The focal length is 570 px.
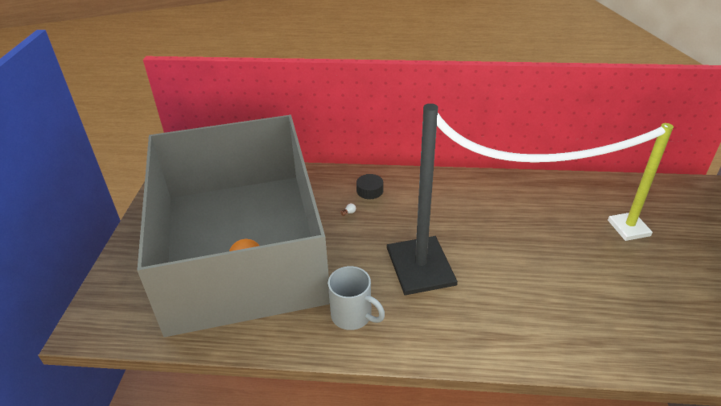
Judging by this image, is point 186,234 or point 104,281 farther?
point 186,234

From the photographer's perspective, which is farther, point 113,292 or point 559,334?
point 113,292

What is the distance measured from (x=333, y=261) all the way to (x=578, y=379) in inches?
19.25

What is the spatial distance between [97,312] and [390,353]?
544mm

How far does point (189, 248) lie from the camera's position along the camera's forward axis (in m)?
1.166

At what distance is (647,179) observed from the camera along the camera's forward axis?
109.1 cm

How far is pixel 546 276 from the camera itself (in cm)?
108.8

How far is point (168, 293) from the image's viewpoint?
93.7 centimetres

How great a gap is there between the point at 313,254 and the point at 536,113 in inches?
27.43

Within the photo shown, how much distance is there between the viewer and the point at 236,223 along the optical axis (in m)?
1.222

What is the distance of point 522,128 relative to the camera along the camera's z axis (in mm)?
1376

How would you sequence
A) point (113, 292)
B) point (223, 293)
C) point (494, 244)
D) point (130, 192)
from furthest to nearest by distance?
point (130, 192) > point (494, 244) > point (113, 292) > point (223, 293)

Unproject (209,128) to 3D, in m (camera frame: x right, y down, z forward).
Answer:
(-0.320, -0.158, 1.208)

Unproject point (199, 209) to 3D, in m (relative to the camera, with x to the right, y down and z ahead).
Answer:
(-0.358, 0.013, 1.262)

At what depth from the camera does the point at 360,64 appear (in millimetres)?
1305

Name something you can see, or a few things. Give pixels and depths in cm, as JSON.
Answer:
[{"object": "cap", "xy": [369, 186], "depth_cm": 127.2}, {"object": "mug", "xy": [352, 307], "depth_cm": 96.3}]

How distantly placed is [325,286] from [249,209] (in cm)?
33.0

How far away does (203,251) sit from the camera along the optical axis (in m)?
1.158
